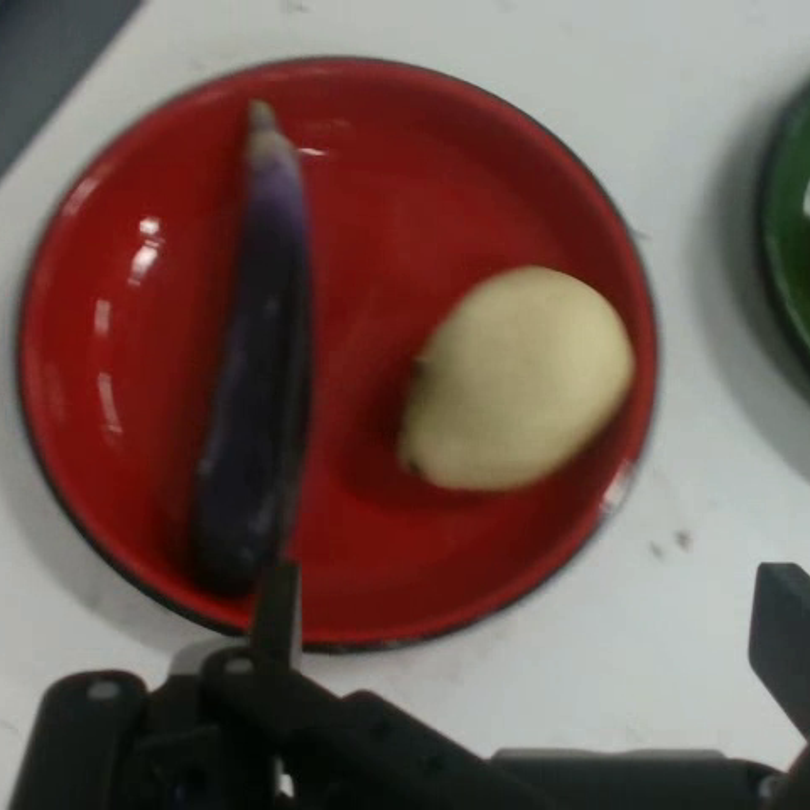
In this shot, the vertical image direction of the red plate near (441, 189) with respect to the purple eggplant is up.
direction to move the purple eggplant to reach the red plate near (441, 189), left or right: right
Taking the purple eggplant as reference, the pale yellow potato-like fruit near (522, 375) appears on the right side in the photo.
